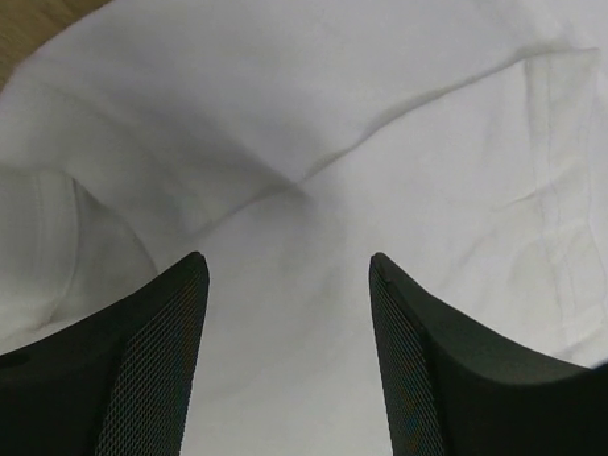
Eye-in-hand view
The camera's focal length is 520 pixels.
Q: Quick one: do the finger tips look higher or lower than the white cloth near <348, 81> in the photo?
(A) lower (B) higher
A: (A)
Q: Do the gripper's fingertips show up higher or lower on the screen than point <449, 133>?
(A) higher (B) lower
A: (B)
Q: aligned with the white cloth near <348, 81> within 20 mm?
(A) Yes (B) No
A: (B)
